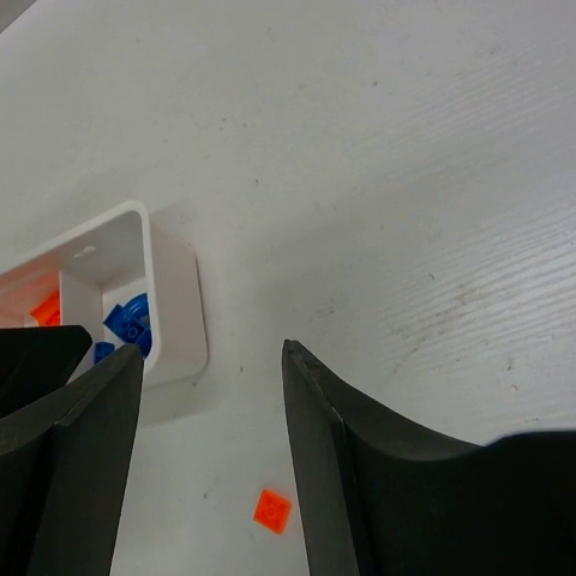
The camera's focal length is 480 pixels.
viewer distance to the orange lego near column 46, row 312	34 centimetres.
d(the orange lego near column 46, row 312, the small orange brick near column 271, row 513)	20 centimetres.
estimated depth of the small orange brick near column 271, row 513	24 centimetres.
